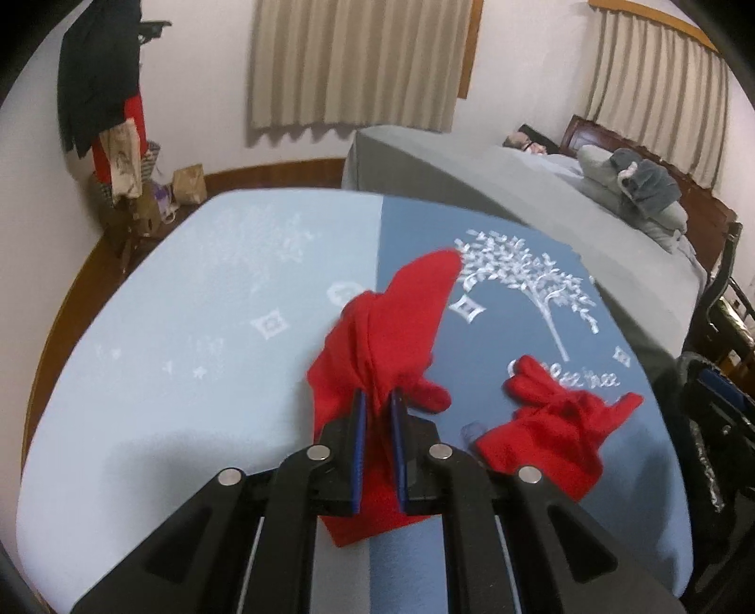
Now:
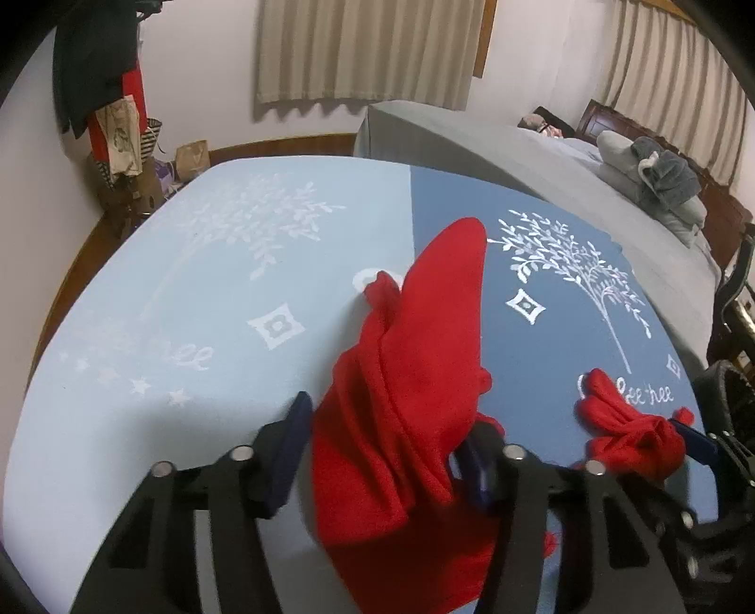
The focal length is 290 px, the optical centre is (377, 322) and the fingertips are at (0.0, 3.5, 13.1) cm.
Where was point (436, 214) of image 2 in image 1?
[403, 241]
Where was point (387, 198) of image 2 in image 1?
[360, 227]
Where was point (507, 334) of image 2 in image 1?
[446, 331]
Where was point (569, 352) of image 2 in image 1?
[503, 343]
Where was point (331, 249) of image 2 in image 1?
[314, 268]
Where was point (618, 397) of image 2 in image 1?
[547, 377]
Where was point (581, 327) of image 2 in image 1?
[518, 324]
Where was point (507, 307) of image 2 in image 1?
[449, 310]
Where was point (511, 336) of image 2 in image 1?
[449, 333]
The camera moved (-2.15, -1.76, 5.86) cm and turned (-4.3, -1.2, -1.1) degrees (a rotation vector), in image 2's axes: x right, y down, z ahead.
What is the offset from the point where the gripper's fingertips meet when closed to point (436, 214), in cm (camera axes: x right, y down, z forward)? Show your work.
Match in image 1: (403, 241)
Lens distortion: too large to triangulate
Depth ≈ 25.5 cm
Right of the camera ≈ 5.5 cm
Down from the camera ≈ -10.1 cm
From the fingertips = (right, down, depth) - fingertips = (5.5, -10.1, 25.5) - (0.0, 3.5, 13.1) = (5.5, -13.6, 12.4) cm
Is that point where the fingertips would close? no
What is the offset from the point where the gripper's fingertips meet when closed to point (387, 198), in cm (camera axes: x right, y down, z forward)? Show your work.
Match in image 1: (360, 227)
Lens distortion: too large to triangulate
Depth ≈ 26.4 cm
Right of the camera ≈ 1.0 cm
Down from the camera ≈ -12.1 cm
From the fingertips = (right, down, depth) - fingertips = (1.0, -12.1, 26.4) - (0.0, 3.5, 13.1) = (1.0, -15.6, 13.3) cm
Is that point where the fingertips would close? no
